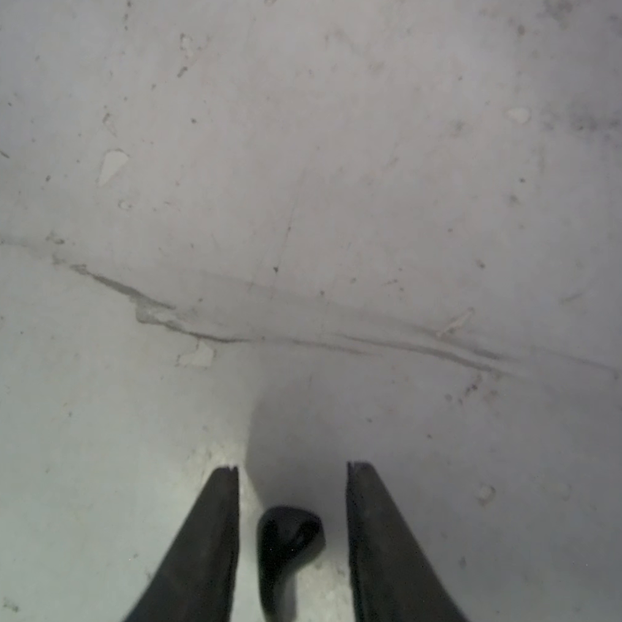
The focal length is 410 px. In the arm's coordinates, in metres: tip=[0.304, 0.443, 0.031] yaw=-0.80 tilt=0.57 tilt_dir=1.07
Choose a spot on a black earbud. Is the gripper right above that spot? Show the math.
Black earbud: at (289, 538)
Where the gripper would land: (298, 470)
Offset right in the image ≈ -0.002 m
Offset up in the image ≈ -0.015 m
Image right, in the arm's axes = (cos(yaw), sin(yaw)) = (cos(-0.80), sin(-0.80)) = (0.697, -0.717)
Image up, in the arm's axes = (-sin(yaw), cos(yaw)) = (0.717, 0.697)
Move = offset right × image right + offset up × image up = -0.002 × (0.697, -0.717) + (-0.015) × (0.717, 0.697) = (-0.012, -0.009) m
New position = tip + move = (0.304, 0.443) + (-0.012, -0.009) = (0.292, 0.434) m
Length of the move = √((-0.012)² + (-0.009)²) = 0.015 m
Lined up (within 0.02 m)? 0.015 < 0.02, so yes
